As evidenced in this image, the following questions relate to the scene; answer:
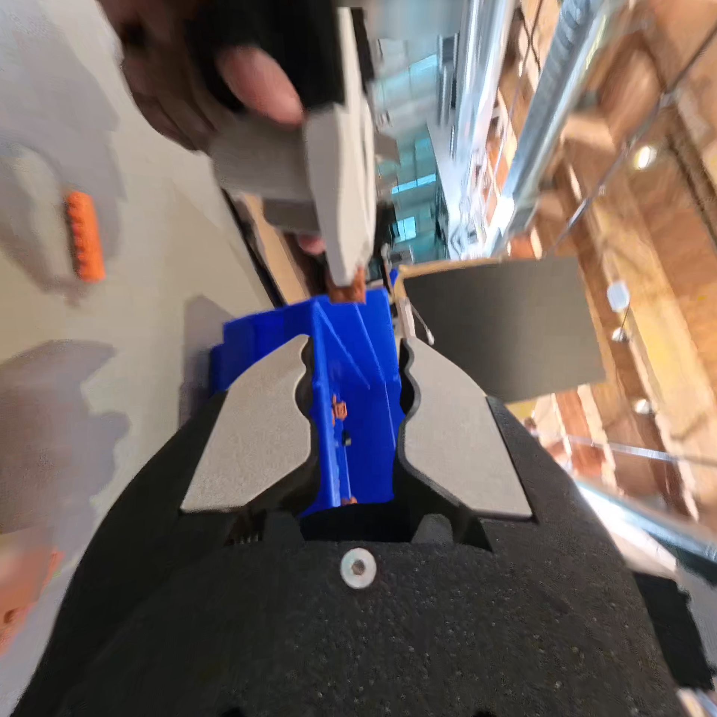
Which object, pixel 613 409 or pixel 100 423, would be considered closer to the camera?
pixel 100 423

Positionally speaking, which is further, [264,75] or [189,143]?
[189,143]

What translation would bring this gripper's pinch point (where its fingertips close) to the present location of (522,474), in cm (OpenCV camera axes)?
(3.9, 3.6, -7.4)

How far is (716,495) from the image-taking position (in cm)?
257.6

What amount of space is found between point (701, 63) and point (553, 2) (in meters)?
2.511

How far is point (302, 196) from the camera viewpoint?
0.112 meters

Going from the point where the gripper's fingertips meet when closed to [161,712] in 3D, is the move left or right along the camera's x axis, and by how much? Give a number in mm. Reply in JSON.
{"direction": "left", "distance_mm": 23}

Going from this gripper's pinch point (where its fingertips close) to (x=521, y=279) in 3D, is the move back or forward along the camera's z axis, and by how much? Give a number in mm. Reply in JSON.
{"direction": "forward", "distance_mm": 488}

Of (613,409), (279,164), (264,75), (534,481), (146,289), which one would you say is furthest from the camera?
(613,409)

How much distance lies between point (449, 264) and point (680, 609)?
71.2cm

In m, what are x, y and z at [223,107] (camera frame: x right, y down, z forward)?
(-0.056, -0.105, 0.126)

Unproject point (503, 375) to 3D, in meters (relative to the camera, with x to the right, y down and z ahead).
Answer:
(0.286, 0.034, 0.594)

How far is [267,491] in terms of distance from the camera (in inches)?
2.56

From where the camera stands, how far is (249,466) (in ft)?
0.230

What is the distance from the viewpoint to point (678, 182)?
8.583 feet

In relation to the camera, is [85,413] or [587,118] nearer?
[85,413]

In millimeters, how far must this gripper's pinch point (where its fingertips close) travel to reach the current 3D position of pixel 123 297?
152

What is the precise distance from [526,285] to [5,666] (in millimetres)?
761

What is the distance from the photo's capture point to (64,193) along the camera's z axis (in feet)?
0.535

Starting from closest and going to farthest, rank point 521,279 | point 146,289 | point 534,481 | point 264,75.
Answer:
point 534,481, point 264,75, point 146,289, point 521,279

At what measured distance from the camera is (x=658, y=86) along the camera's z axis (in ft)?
8.522

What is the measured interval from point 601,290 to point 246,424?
16.658 ft

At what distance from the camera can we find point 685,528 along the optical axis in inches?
92.79

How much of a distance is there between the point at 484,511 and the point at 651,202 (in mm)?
4300

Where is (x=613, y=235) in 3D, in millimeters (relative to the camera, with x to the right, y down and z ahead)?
(2609, -1263, 3079)

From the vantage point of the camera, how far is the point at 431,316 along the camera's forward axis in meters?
0.597

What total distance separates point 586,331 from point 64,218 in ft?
2.727
